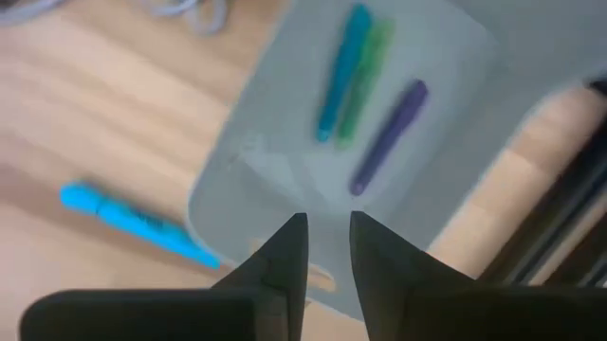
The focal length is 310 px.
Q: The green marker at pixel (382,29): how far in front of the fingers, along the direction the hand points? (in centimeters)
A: 12.7
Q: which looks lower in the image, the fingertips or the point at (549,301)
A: the point at (549,301)
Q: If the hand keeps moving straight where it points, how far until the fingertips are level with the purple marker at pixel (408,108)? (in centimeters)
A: 12.2
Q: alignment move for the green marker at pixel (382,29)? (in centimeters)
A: 4.3 to the right; 7.3 up
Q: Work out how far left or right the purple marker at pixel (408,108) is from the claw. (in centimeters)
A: 6.5 to the right
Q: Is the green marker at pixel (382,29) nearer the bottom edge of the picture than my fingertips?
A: no
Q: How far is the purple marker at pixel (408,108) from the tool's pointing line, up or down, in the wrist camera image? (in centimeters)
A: 2.2 up
